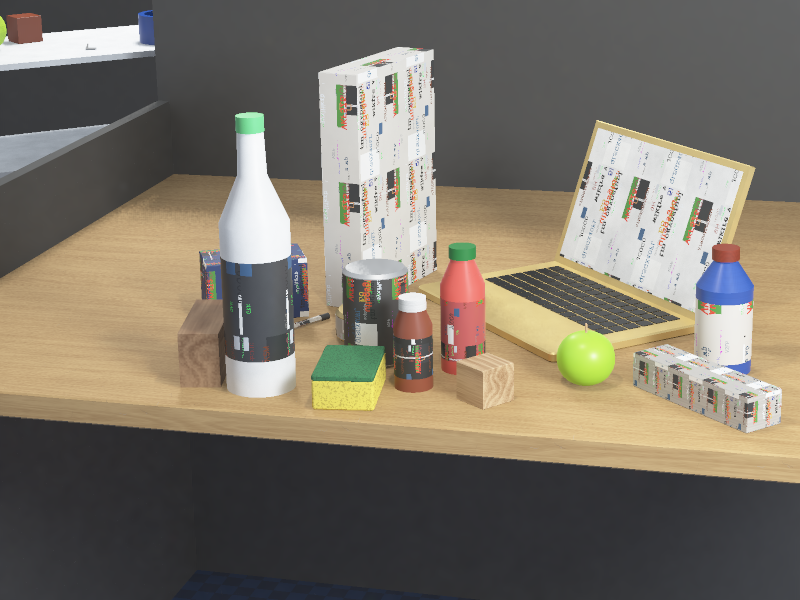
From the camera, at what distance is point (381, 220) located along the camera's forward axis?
2247mm

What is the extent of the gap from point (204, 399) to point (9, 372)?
25.1 cm

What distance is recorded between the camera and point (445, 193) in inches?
110.22

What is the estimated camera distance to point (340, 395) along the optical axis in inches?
74.82

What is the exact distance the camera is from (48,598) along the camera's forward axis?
2.604 metres

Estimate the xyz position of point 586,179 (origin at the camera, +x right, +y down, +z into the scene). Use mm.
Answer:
(243, -157, 2359)

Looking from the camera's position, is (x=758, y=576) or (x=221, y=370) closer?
(x=221, y=370)

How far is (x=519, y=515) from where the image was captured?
2977mm

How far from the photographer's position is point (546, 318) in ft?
7.065

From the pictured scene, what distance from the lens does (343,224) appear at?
2.213 meters

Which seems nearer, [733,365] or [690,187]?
[733,365]

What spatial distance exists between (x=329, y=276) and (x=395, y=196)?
132mm

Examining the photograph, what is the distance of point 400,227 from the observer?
2293mm

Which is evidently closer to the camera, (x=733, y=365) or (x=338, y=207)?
(x=733, y=365)

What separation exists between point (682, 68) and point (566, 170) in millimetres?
238

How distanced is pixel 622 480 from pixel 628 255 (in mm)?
742

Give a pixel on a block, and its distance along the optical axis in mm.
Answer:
(202,346), 1968 mm

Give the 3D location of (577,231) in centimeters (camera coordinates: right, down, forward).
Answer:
(23.1, -8.9, 235.6)

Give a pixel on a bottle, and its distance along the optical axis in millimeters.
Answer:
[256,274], 1908 millimeters
